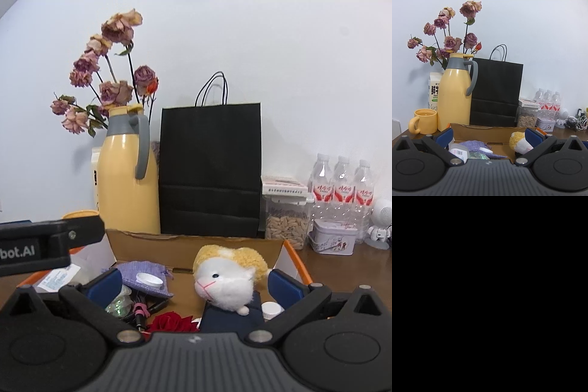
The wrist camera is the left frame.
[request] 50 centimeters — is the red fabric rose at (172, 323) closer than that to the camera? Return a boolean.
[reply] True
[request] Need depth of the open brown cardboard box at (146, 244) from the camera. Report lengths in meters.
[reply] 0.384 meters
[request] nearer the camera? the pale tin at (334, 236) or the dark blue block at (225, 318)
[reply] The dark blue block
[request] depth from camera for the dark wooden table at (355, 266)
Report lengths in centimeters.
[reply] 37.0 centimeters
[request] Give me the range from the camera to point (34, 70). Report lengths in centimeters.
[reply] 80.5 centimeters
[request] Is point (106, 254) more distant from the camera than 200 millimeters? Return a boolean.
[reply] True
